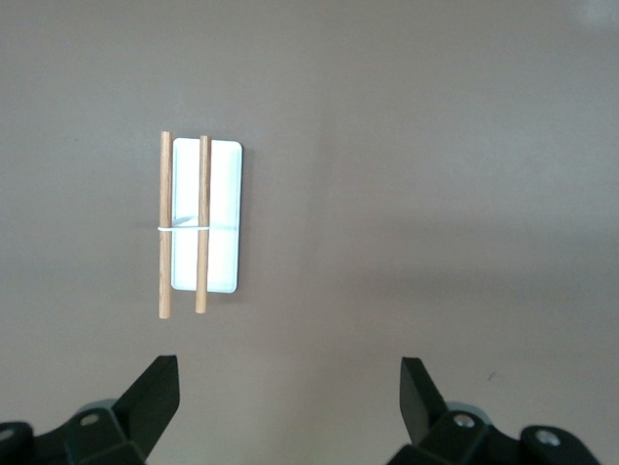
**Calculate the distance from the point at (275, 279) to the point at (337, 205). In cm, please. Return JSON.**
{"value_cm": 16.0}

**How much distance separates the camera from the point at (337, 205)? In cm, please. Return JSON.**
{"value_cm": 61.1}

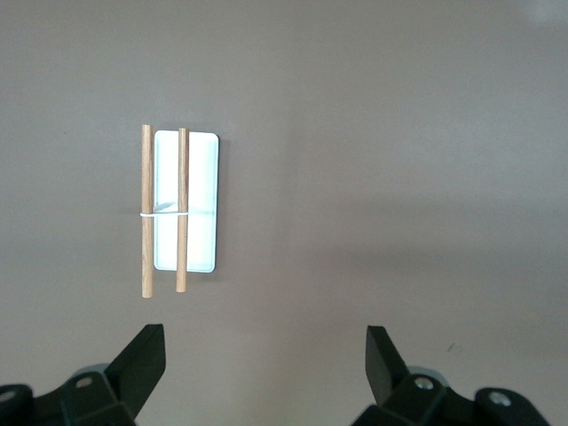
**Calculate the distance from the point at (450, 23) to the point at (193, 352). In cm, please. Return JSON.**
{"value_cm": 73.0}

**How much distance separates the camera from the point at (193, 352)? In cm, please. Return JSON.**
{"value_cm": 64.2}

